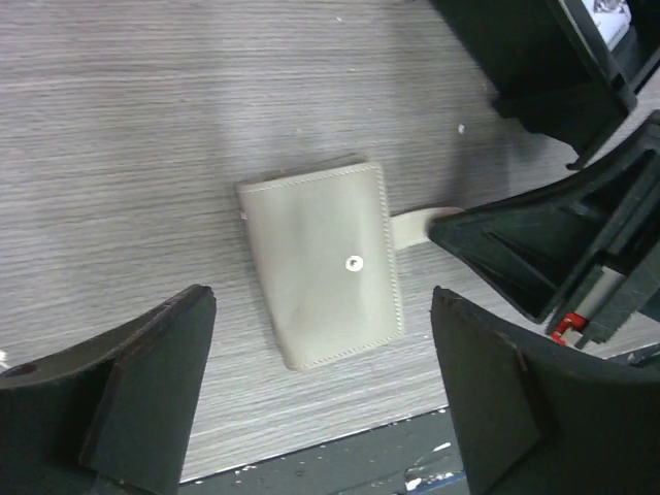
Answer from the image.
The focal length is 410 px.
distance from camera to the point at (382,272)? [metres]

About 0.226 m from the camera.

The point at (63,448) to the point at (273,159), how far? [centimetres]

Roughly 17.2 cm in a straight line.

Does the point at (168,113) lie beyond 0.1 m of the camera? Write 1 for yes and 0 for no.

1

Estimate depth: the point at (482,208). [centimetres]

It's about 22.2 cm away.

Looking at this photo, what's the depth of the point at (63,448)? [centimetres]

It's 6.5 cm away.

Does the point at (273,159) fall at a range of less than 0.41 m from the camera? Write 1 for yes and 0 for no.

1

